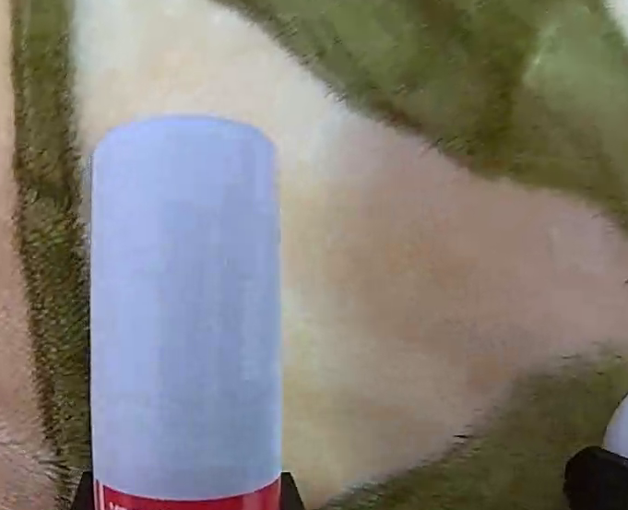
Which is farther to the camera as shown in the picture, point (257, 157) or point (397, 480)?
point (397, 480)

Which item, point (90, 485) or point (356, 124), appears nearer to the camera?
point (90, 485)

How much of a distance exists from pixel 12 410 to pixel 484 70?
139mm

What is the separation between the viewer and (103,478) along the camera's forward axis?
0.269 ft

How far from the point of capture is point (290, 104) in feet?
0.411

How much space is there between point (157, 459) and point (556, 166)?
12.2 cm

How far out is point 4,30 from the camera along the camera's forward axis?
0.111 meters

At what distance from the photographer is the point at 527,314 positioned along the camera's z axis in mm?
134

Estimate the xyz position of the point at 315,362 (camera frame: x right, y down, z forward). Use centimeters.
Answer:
(0.1, 2.3, 11.8)

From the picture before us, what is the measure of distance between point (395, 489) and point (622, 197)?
0.343 feet

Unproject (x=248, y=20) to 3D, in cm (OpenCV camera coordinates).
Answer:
(-1.3, -5.6, 12.6)

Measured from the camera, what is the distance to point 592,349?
14.0 cm

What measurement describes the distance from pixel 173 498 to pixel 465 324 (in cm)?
7.8

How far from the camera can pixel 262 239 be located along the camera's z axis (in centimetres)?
9.2

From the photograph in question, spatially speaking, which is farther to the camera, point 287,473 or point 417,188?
point 417,188

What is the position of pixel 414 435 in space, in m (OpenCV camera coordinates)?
(0.024, 0.040, 0.123)

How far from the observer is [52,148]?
0.111m

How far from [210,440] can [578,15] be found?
16.6cm

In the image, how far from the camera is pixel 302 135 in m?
0.125

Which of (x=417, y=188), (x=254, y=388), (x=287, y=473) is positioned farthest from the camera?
(x=417, y=188)

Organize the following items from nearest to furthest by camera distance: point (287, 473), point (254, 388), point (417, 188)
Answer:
1. point (254, 388)
2. point (287, 473)
3. point (417, 188)

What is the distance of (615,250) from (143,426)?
134 mm

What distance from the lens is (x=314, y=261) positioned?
0.121 m
